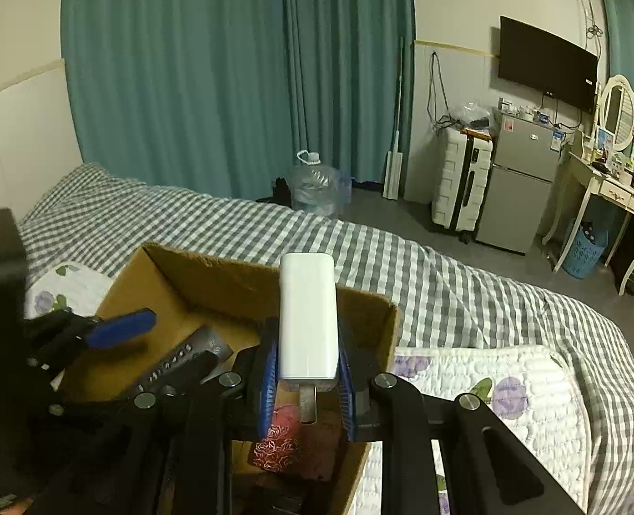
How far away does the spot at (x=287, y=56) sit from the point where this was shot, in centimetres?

167.1 centimetres

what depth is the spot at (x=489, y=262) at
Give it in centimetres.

141.8 centimetres

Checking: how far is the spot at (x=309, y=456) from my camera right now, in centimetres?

18.9 centimetres

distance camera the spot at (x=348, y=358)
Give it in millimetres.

91 millimetres

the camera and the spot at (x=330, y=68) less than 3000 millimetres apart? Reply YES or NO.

YES

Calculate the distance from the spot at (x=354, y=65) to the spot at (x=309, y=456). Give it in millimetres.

2077 millimetres

